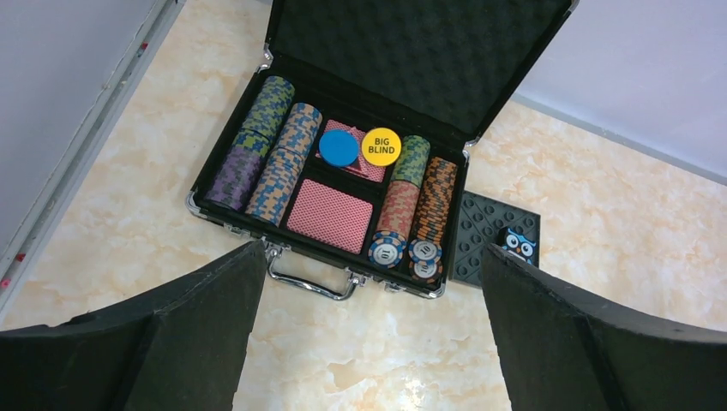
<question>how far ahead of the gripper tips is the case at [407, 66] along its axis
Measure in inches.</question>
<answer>The case at [407, 66] is 13.5 in ahead.</answer>
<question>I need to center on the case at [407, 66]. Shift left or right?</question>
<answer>For the case at [407, 66], it's right.</answer>
